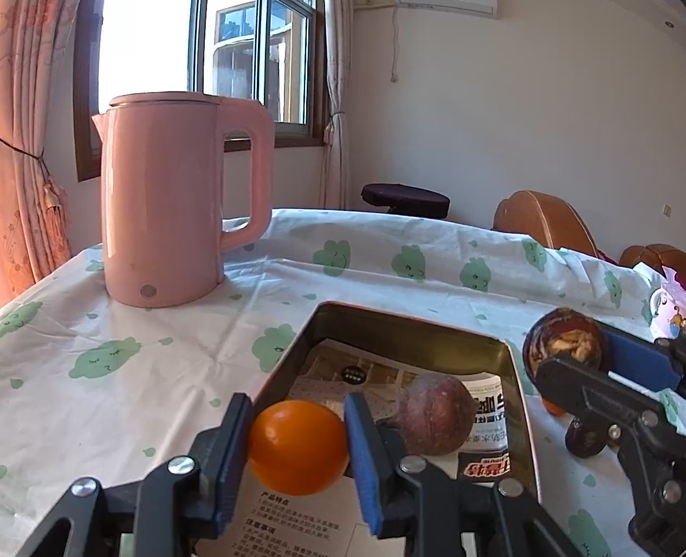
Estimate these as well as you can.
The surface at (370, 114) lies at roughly 2.367 m from the camera.
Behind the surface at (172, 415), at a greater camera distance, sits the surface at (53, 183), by 0.382 m.
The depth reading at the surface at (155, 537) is 0.042 m.
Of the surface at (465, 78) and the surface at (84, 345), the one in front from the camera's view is the surface at (84, 345).
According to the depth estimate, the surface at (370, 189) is 2.116 m from the camera.
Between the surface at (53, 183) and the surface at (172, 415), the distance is 0.785 m.
